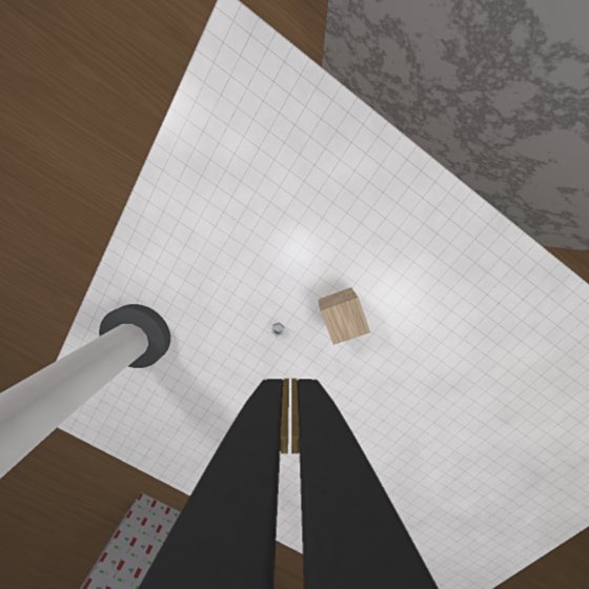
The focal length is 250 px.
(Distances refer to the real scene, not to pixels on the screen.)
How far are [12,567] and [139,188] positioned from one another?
2651 mm

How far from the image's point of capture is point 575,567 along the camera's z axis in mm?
1320

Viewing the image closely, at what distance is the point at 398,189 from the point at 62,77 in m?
1.158

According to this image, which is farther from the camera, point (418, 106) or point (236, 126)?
point (418, 106)

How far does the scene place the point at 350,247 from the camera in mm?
312

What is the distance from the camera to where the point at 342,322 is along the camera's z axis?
29.0 centimetres

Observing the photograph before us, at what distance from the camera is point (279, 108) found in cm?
27.4

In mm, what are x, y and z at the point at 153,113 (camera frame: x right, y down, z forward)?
(-463, -594, 823)

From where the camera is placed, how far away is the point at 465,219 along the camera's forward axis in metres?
0.297

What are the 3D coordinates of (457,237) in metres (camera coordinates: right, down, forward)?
(0.196, -0.069, 0.303)

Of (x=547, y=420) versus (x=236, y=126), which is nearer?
(x=236, y=126)

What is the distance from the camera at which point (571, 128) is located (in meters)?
0.422

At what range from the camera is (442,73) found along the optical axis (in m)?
0.484

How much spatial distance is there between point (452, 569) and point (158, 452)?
576mm

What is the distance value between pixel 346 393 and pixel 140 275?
33.1 centimetres

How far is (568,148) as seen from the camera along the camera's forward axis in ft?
1.502

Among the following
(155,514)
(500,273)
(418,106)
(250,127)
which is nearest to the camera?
(250,127)

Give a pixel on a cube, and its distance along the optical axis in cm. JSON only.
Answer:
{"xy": [343, 316], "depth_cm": 28.8}

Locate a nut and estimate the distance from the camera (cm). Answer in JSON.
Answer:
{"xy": [278, 332], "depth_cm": 34.3}
